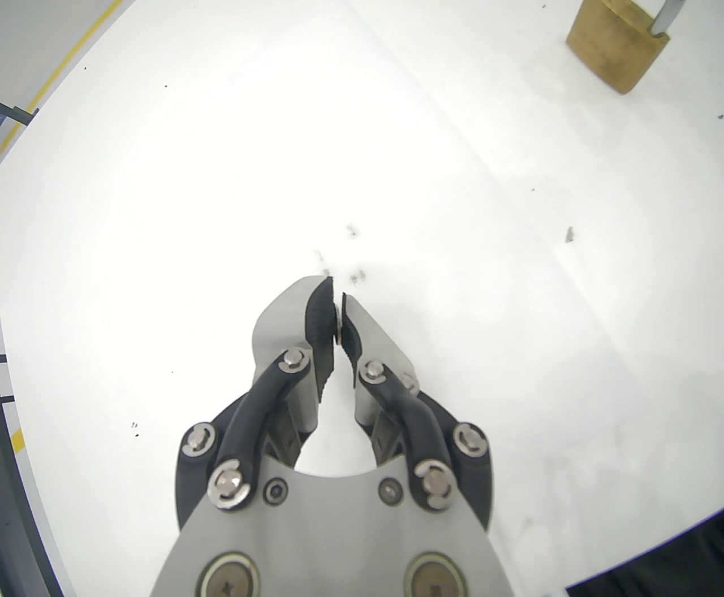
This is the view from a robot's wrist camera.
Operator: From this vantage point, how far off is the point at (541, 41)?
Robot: Approx. 14.0 centimetres
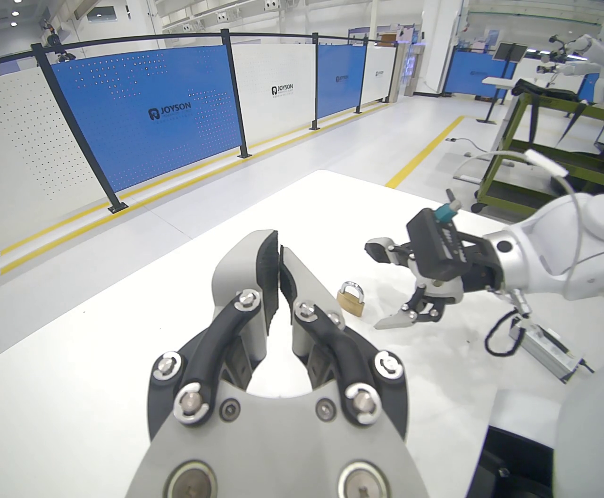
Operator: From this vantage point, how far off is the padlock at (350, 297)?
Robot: Approx. 35.6 centimetres
